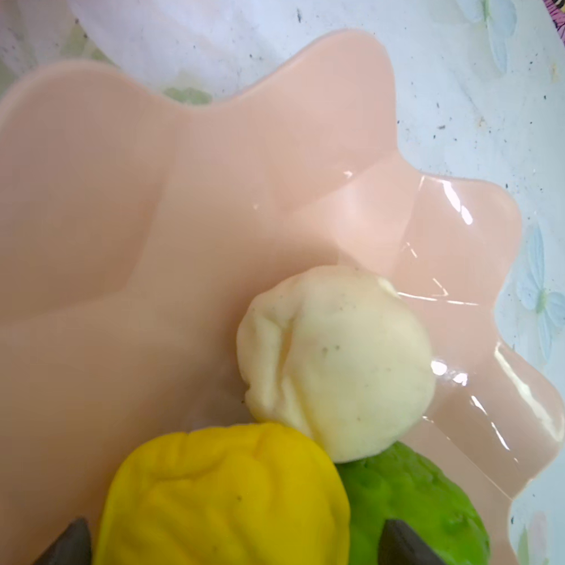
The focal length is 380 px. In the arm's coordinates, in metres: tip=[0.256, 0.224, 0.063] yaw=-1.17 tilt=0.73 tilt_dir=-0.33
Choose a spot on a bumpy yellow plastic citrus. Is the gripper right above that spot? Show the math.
Bumpy yellow plastic citrus: pixel (209, 482)
Going straight down, the gripper lands at: (232, 544)
Offset right in the image: about -0.010 m
Offset up in the image: about 0.018 m
Image right, in the arm's axes = (cos(yaw), sin(yaw)) = (cos(-1.17), sin(-1.17)) = (0.390, -0.921)
Image up, in the arm's axes = (-sin(yaw), cos(yaw)) = (0.921, 0.390)
Move = offset right * image right + offset up * image up = -0.010 * (0.390, -0.921) + 0.018 * (0.921, 0.390) = (0.013, 0.016) m
Target = tip + move = (0.256, 0.224) + (0.013, 0.016) = (0.269, 0.240) m
Distance to move = sqrt(0.013^2 + 0.016^2) = 0.021 m
Lined up (within 0.02 m)? 0.021 >= 0.02, so no
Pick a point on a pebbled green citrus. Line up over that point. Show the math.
Pebbled green citrus: pixel (422, 512)
Going straight down, the gripper lands at: (232, 544)
Offset right in the image: about 0.063 m
Offset up in the image: about -0.003 m
Image right, in the arm's axes = (cos(yaw), sin(yaw)) = (cos(-1.17), sin(-1.17)) = (0.390, -0.921)
Image up, in the arm's axes = (-sin(yaw), cos(yaw)) = (0.921, 0.390)
Move = offset right * image right + offset up * image up = 0.063 * (0.390, -0.921) + (-0.003) * (0.921, 0.390) = (0.022, -0.059) m
Target = tip + move = (0.256, 0.224) + (0.022, -0.059) = (0.278, 0.165) m
Distance to move = sqrt(0.022^2 + (-0.059)^2) = 0.063 m
Lined up before moving (within 0.02 m)? 0.063 >= 0.02, so no
